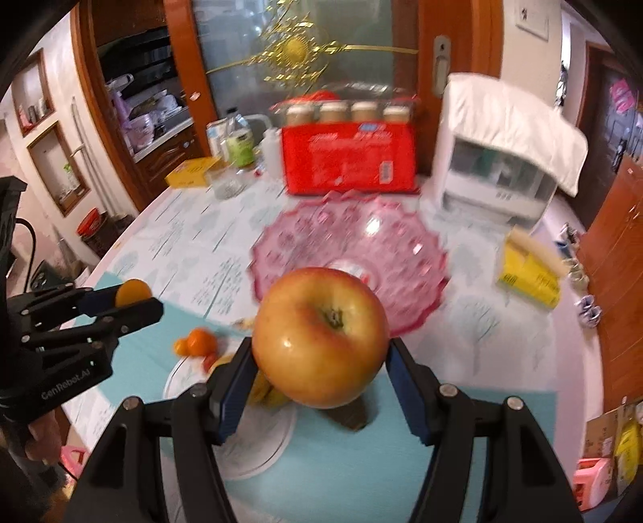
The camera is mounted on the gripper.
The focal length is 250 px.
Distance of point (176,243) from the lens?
Approx. 482 millimetres
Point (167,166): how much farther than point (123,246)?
Approx. 772 millimetres
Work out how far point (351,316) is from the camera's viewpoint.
Approx. 98 millimetres
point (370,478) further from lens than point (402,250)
No
